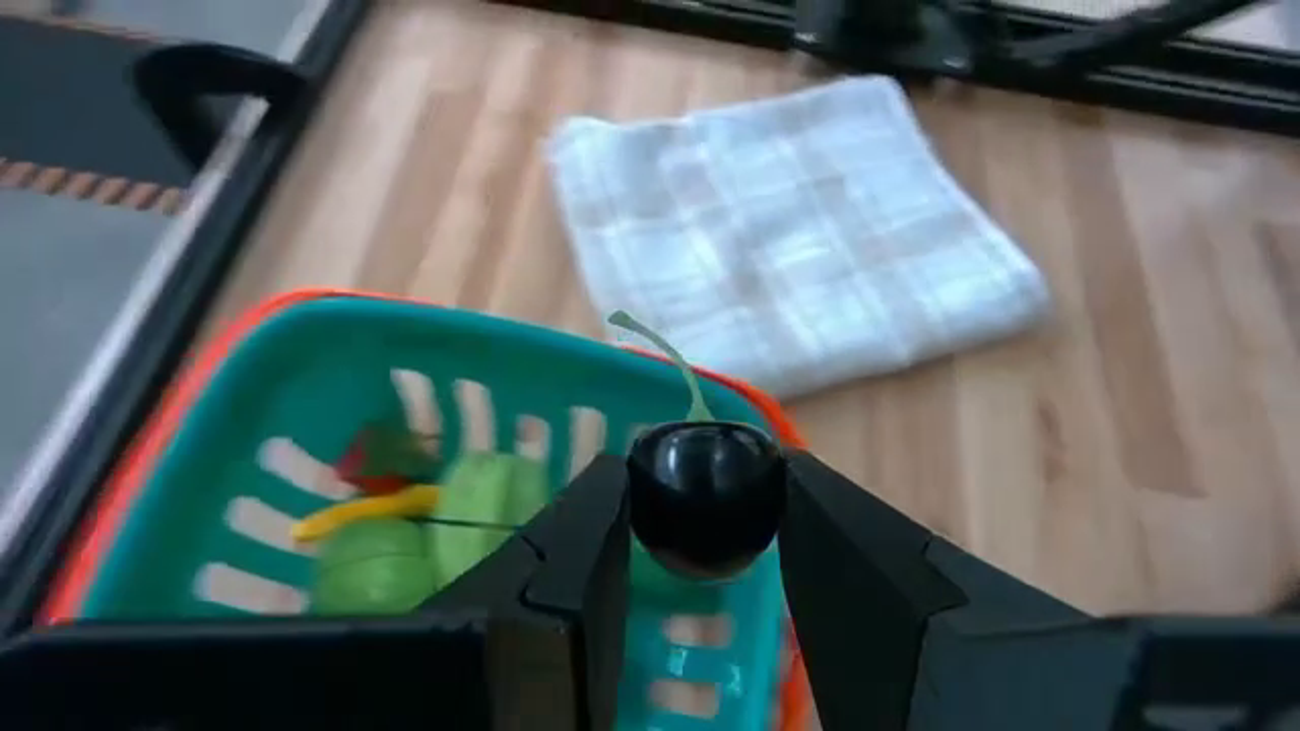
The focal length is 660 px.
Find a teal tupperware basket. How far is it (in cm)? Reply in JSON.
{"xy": [242, 439], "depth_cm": 25.5}
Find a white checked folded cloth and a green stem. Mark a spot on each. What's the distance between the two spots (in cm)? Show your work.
White checked folded cloth: at (791, 224), depth ~ 38.5 cm
Green stem: at (697, 399), depth ~ 24.6 cm
Difference across the image ~ 11.6 cm
Depth difference = 38.5 - 24.6 = 13.9 cm
Total distance = sqrt(difference across the image**2 + depth difference**2) = sqrt(11.6**2 + 13.9**2) = 18.1 cm
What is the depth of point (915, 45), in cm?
46.9
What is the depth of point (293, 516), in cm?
28.9
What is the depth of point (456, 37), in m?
0.467
